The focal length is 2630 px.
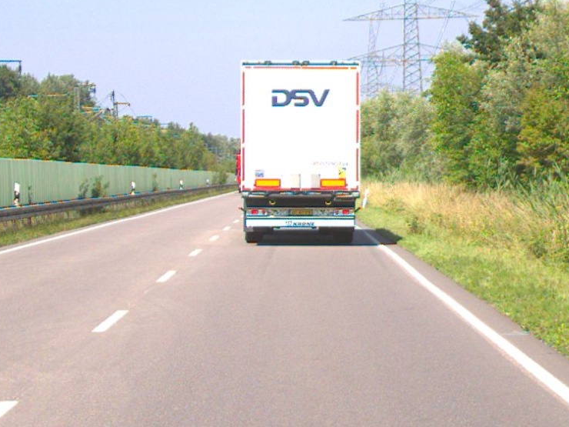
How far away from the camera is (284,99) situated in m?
55.6

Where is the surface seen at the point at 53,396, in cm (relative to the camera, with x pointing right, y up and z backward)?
(-160, -125, -1819)

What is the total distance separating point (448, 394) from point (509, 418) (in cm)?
184

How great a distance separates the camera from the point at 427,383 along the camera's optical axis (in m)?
19.3

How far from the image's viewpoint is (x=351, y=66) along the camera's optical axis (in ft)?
182

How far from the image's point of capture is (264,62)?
55.2 metres

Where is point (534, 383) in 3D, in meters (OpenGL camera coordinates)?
(1.83, -1.24, -19.31)

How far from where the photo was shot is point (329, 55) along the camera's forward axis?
55.5 m

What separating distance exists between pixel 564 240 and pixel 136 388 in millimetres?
28821

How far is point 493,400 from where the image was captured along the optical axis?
18.1 metres

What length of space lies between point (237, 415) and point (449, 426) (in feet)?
4.77

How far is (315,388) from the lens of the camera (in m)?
18.9

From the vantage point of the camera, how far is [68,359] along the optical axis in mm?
21541

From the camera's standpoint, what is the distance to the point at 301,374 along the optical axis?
20035 mm

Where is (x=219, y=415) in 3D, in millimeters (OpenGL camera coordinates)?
(-415, -1285, -16857)
